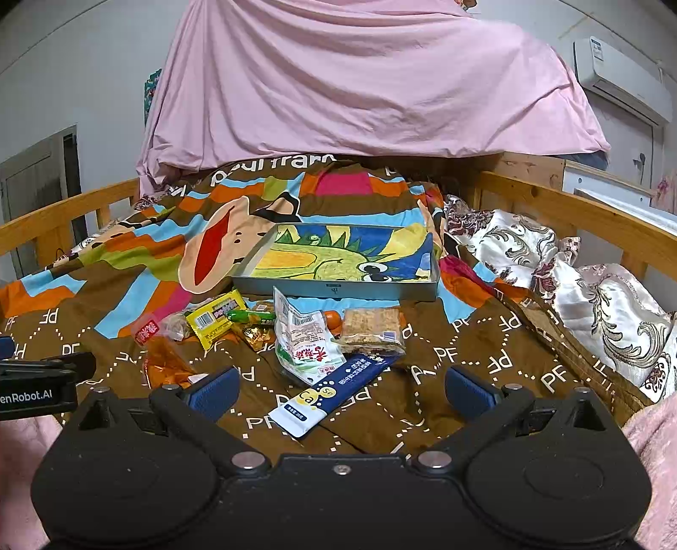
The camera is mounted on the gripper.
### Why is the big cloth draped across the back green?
It's actually pink, not green.

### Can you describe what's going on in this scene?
A bed with wooden rails is covered by a brown, brightly patterned blanket, with a shallow box and a cluster of small packets lying on it. A large cloth hangs behind the bed, and a patterned white fabric is bunched up on the right. Black gripper jaws reach in from the bottom of the view.

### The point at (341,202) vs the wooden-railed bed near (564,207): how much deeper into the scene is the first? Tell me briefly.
The point at (341,202) is farther by 301 mm.

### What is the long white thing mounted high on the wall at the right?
It is a wall-mounted air conditioner.

